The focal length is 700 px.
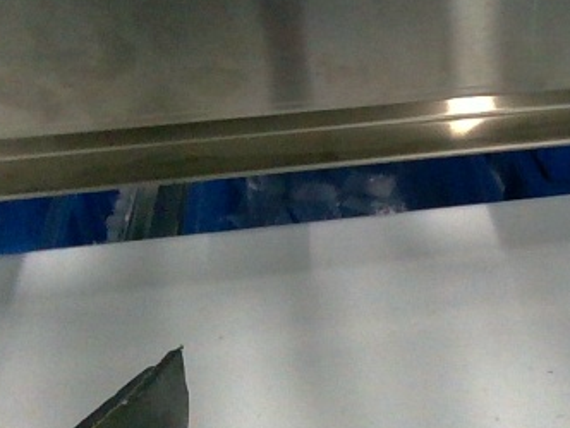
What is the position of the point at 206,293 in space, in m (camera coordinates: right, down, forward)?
(-0.040, 0.042, 0.379)

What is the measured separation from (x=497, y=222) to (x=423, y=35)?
0.155 m

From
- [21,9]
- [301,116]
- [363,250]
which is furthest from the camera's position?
[363,250]

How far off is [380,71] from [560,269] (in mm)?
162

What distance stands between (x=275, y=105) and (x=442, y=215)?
5.77 inches

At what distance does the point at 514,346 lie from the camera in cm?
33.3

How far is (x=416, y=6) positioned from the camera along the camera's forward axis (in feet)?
0.870

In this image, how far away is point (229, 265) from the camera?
0.390 metres

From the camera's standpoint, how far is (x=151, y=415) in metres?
0.090

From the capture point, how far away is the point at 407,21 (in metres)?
0.270

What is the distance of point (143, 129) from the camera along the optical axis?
309 mm

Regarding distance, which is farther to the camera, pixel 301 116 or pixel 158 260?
pixel 158 260

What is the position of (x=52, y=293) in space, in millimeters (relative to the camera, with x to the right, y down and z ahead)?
(-121, 42, 391)

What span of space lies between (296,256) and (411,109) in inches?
4.76

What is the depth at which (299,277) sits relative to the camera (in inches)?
14.93

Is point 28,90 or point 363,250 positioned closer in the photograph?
point 28,90

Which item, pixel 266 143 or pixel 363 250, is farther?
pixel 363 250

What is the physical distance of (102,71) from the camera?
0.282 metres

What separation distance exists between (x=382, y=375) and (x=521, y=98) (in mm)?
147

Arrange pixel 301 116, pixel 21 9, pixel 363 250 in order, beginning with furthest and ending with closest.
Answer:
1. pixel 363 250
2. pixel 301 116
3. pixel 21 9

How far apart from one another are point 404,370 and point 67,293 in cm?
18.4

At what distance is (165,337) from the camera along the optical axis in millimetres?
363

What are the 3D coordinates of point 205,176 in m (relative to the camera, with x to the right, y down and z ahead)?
(-0.033, -0.016, 0.308)
